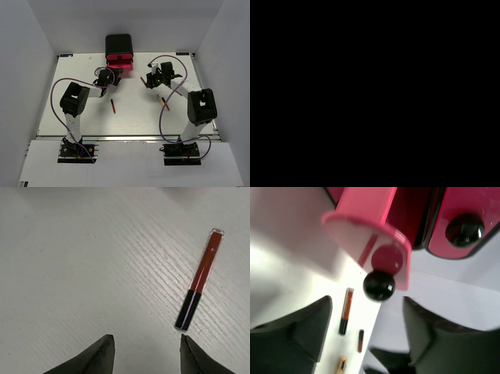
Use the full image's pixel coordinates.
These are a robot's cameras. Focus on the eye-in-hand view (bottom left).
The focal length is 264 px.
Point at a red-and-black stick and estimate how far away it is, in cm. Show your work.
Location: (199, 288)
Endpoints: (180, 330), (219, 230)
Apparent span = sqrt((219 - 180)^2 + (330 - 230)^2) = 107 px
Physical span ≈ 10.7 cm
Depth = focal length * physical span / apparent span = 264 * 10.7 / 107 = 26.4 cm
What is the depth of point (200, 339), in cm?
25.7
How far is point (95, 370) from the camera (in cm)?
10.5
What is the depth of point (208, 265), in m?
0.258
